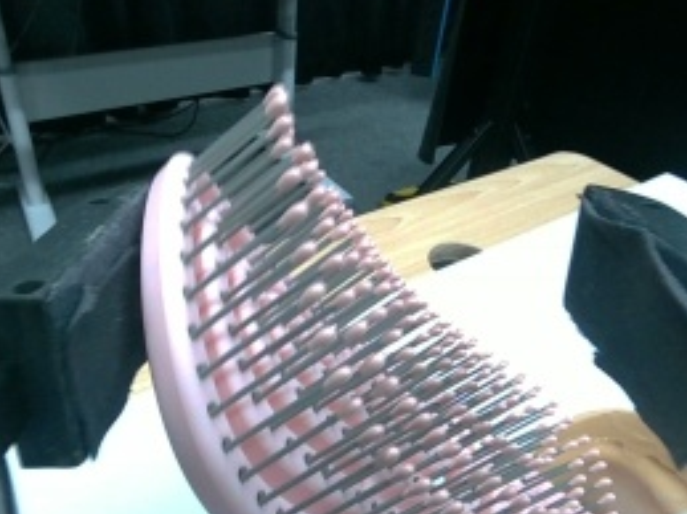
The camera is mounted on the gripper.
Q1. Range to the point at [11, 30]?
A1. 135.0 centimeters

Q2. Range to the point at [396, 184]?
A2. 176.3 centimeters

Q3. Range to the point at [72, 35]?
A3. 152.4 centimeters

